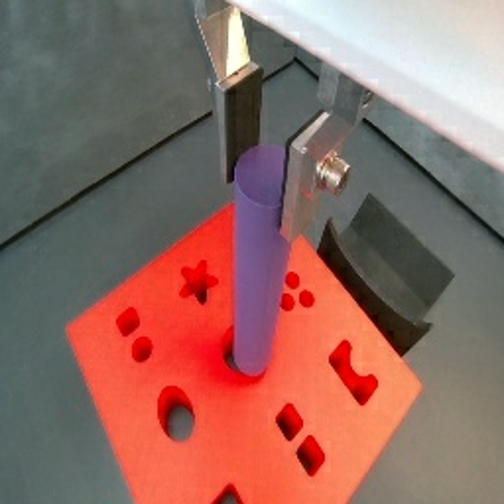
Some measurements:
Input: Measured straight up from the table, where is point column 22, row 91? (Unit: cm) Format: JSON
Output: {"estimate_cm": 8.5}
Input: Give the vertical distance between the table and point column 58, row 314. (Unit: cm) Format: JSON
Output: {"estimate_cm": 0.0}
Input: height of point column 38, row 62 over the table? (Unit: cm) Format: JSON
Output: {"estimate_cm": 9.8}
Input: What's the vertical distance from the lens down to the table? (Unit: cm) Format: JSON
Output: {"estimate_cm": 30.8}
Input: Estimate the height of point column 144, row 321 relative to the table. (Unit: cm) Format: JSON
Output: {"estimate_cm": 4.9}
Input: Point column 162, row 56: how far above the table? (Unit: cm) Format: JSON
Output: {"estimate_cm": 6.8}
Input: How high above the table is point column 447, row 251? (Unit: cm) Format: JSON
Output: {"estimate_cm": 0.0}
